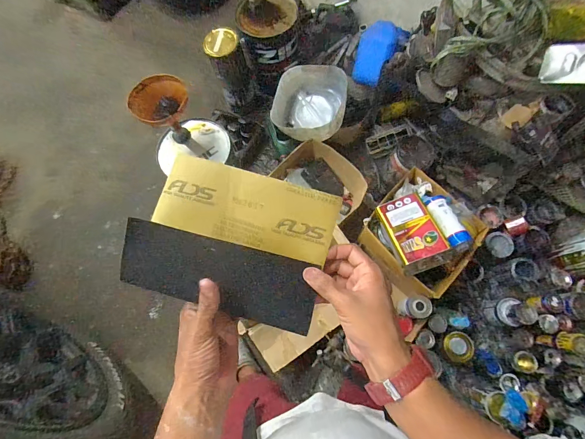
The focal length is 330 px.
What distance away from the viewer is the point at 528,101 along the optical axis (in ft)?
3.80

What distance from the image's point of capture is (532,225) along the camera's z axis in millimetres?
1357

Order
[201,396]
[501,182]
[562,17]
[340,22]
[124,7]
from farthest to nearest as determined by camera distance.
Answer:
[124,7], [340,22], [501,182], [562,17], [201,396]

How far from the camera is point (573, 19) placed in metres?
1.01

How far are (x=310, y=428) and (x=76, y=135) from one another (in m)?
1.83

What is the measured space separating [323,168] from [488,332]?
3.118ft

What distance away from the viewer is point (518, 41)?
3.607 ft

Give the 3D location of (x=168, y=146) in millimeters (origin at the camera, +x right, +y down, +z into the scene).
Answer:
(-477, -279, 1261)

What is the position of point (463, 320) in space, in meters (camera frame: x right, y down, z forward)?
(0.638, 0.378, 1.229)

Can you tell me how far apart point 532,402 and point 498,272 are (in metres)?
0.48

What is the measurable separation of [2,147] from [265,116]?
1.36 meters

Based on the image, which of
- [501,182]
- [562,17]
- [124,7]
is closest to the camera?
[562,17]

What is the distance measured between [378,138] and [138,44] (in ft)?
4.80

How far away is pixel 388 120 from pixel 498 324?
3.239 ft

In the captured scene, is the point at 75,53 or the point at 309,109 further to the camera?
the point at 75,53

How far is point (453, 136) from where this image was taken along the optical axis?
53.07 inches

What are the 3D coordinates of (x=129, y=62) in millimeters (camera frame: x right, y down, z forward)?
(-899, -867, 1811)

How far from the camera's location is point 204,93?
165.4 centimetres

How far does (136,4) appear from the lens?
1918 millimetres

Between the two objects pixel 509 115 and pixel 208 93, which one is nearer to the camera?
pixel 509 115

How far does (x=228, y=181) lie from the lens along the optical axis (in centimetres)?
43.0

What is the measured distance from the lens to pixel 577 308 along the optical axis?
1.27m

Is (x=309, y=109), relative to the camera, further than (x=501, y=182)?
Yes
